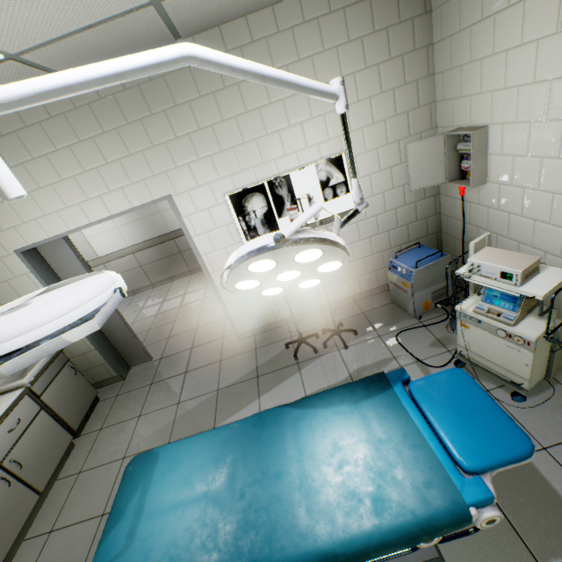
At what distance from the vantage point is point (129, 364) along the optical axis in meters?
4.28

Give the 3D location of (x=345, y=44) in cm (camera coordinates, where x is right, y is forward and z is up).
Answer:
(61, 266, 224)

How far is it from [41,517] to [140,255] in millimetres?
4936

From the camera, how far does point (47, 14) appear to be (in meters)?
1.55

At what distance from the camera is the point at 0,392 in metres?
2.93

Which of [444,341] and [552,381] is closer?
[552,381]

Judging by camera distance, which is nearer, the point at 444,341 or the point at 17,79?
the point at 17,79

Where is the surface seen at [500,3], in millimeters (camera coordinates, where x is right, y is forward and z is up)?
(1572, 2008, 1986)

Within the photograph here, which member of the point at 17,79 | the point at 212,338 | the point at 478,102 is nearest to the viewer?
the point at 17,79

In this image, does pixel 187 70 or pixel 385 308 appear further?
pixel 385 308

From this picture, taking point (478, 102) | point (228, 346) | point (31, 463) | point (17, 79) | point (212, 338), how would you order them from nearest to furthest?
point (17, 79)
point (478, 102)
point (31, 463)
point (228, 346)
point (212, 338)

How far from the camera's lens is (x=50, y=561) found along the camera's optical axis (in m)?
2.29

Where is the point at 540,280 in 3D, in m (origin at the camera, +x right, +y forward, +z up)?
(1.70, 1.84, 0.00)

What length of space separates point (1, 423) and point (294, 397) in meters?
2.71

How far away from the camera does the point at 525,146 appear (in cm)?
219

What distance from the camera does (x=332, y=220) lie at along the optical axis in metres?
3.30

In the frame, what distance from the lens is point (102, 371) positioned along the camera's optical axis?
13.1 feet

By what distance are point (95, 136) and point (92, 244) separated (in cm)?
435

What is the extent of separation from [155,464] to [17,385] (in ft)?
7.59

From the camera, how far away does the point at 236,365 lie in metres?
3.60

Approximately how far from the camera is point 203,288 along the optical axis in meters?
5.99

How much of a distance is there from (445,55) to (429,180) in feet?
3.63

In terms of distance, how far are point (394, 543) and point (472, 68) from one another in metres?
3.36
